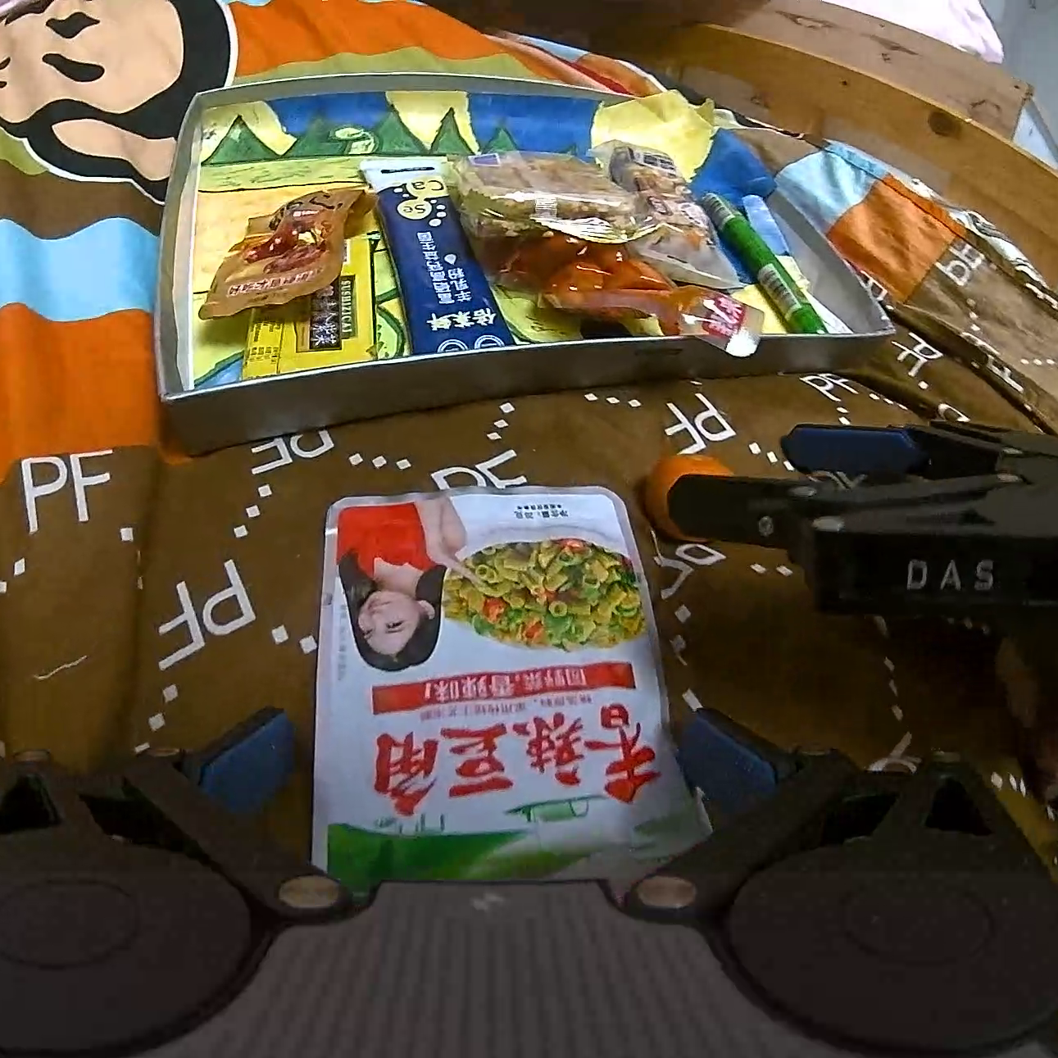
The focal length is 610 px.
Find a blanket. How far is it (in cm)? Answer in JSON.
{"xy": [34, 574], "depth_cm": 13.7}
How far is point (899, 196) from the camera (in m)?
0.283
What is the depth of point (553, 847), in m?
0.127
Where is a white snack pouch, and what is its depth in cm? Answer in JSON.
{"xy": [493, 680], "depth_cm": 15.4}
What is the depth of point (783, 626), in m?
0.173
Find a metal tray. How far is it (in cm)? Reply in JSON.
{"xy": [527, 384], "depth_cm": 22.8}
